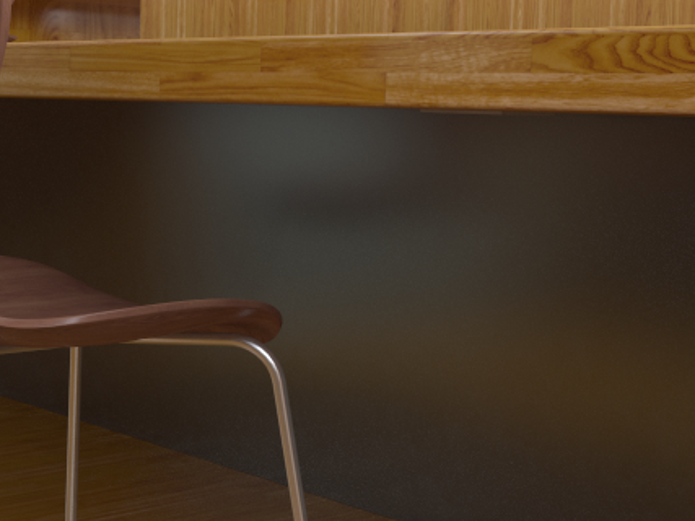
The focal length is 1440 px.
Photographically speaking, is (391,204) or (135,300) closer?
(391,204)

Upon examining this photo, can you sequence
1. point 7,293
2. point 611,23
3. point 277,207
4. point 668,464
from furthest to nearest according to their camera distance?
point 277,207 > point 611,23 > point 668,464 > point 7,293

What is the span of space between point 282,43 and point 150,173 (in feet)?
4.29

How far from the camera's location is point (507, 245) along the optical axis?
5.99 feet

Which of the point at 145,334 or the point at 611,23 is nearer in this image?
the point at 145,334

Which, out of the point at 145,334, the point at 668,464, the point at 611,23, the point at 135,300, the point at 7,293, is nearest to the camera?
the point at 145,334

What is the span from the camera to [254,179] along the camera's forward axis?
215 centimetres

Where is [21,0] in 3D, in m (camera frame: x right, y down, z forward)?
(-1.12, -0.89, 4.88)

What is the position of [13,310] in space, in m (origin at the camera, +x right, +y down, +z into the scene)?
(-0.30, 0.04, 1.27)

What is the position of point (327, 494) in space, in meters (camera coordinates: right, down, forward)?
(-0.03, 0.33, 2.07)

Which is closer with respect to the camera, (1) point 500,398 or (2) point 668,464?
(2) point 668,464

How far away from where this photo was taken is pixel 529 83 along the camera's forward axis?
2.93 ft

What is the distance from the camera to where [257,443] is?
217 centimetres

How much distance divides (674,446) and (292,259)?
2.14 feet

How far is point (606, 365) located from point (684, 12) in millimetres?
488

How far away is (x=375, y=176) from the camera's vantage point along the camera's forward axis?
1976 mm

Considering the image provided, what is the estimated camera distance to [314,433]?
6.83 ft

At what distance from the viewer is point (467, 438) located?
6.19ft

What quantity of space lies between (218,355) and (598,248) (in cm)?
71

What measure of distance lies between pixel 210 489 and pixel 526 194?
0.65m

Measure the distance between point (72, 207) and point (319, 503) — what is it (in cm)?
75

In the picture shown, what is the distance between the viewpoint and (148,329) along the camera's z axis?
43.7 inches

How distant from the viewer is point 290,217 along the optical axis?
6.88 ft
